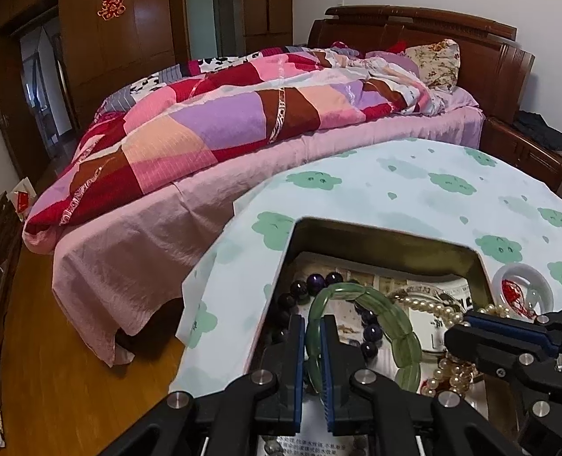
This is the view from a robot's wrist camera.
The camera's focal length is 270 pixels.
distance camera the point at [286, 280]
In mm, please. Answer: I'd estimate 202 millimeters.
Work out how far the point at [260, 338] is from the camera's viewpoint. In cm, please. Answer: Roughly 13.6 centimeters from the viewpoint.
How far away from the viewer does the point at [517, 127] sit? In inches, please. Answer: Approximately 38.4 inches.
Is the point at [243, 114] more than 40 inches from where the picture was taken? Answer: no
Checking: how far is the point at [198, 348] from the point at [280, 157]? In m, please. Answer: Roughly 0.628 meters in a straight line.
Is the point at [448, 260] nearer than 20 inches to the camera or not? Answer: yes
